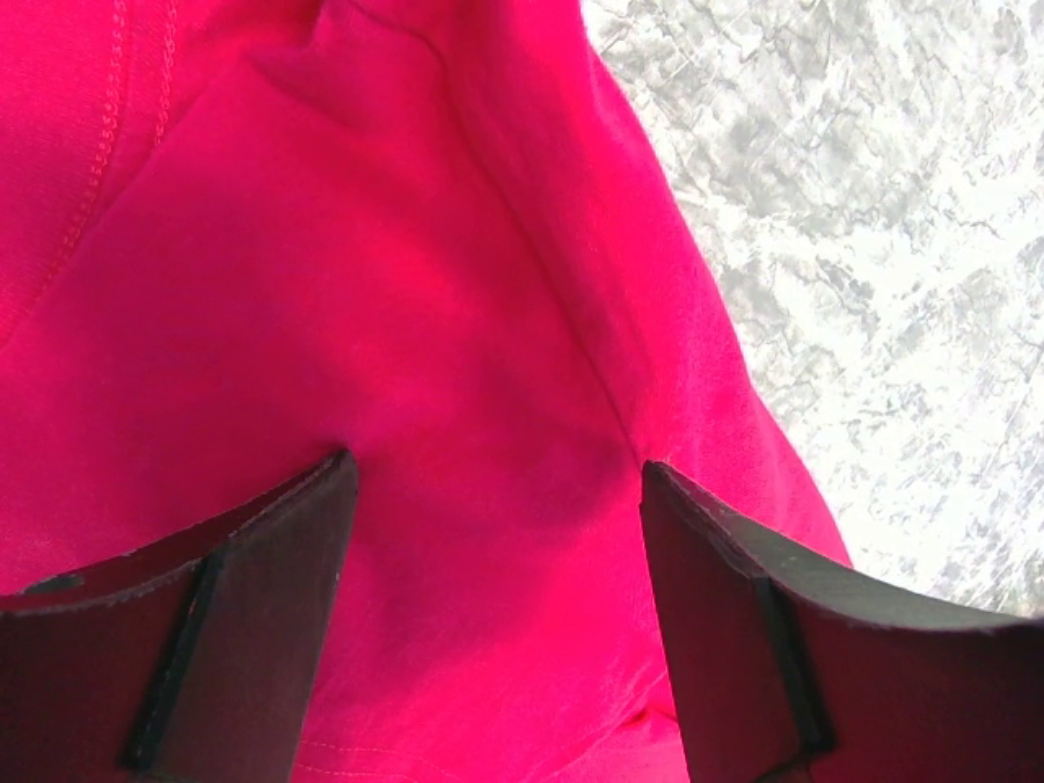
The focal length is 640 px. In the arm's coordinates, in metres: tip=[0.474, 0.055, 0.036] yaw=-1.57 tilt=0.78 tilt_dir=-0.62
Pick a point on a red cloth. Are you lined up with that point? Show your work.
Red cloth: pixel (371, 227)
Where the gripper would land if it went straight down: (477, 459)
Error right in the picture ≈ -0.023 m
Error up in the picture ≈ 0.055 m
Picture right, in the arm's axes = (cos(yaw), sin(yaw)) = (cos(-1.57), sin(-1.57)) = (0.001, -1.000)
Picture up, in the arm's axes = (-sin(yaw), cos(yaw)) = (1.000, 0.001)
Move = error right * picture right + error up * picture up = -0.023 * (0.001, -1.000) + 0.055 * (1.000, 0.001) = (0.055, 0.023) m
Target = tip + move = (0.474, 0.055) + (0.055, 0.023) = (0.529, 0.078) m
Length of the move = sqrt(0.055^2 + 0.023^2) = 0.060 m
Lined up (within 0.02 m)? 0.060 >= 0.02, so no
